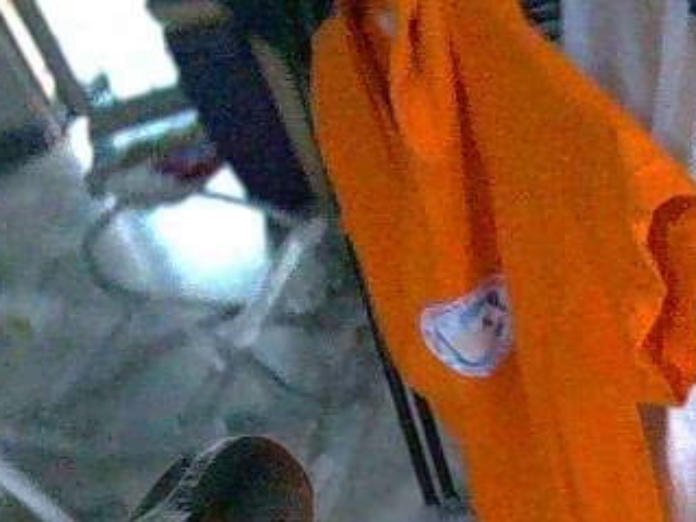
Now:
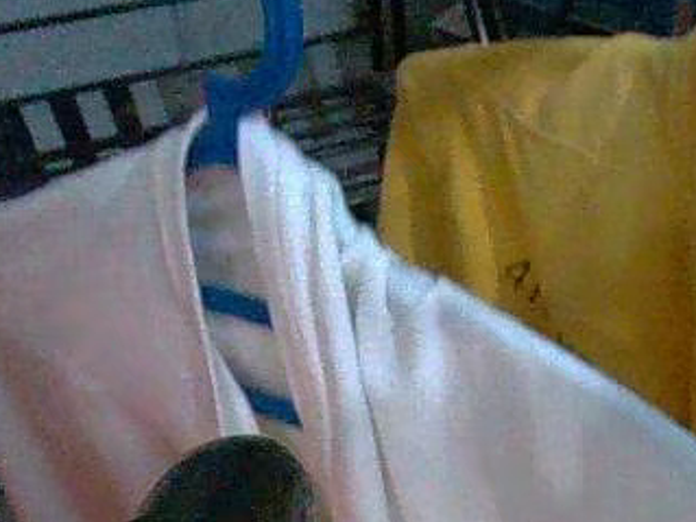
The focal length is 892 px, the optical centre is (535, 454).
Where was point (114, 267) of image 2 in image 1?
out of view
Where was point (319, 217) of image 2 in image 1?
out of view
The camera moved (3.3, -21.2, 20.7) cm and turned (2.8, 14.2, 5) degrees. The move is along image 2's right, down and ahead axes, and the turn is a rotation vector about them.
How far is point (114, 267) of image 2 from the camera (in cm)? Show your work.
Same point in image 1: out of view, so can't triangulate
Depth by eye: about 29.1 cm
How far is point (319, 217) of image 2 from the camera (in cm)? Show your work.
Same point in image 1: out of view, so can't triangulate
Depth by eye: about 24.1 cm
